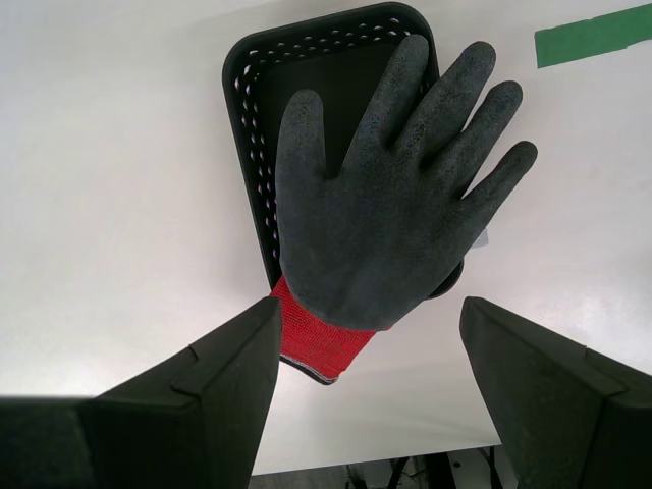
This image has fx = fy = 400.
A string stretched from point (155, 459) to point (248, 398) would measure 3.2 cm.
Point (158, 375) and point (533, 331) are 7.1 cm apart.
Point (158, 375) appears at a camera distance of 6.2 cm.
The photo places point (504, 369) at a depth of 8.2 cm.
